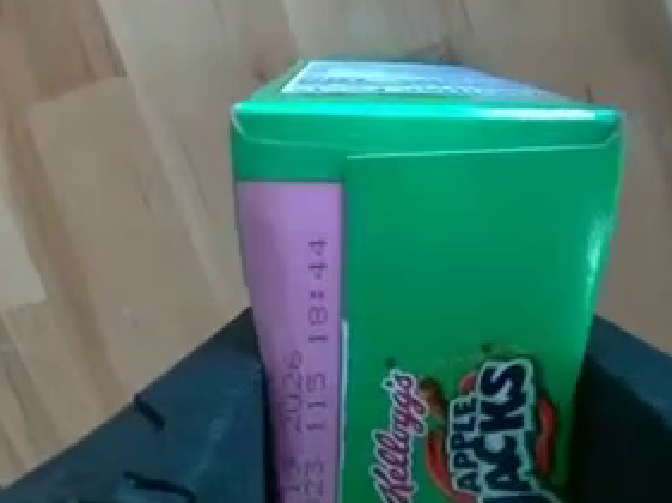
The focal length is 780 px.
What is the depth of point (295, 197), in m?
0.08
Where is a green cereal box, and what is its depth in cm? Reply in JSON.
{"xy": [426, 173], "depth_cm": 7.6}
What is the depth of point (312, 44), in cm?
20.1
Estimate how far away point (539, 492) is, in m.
0.09
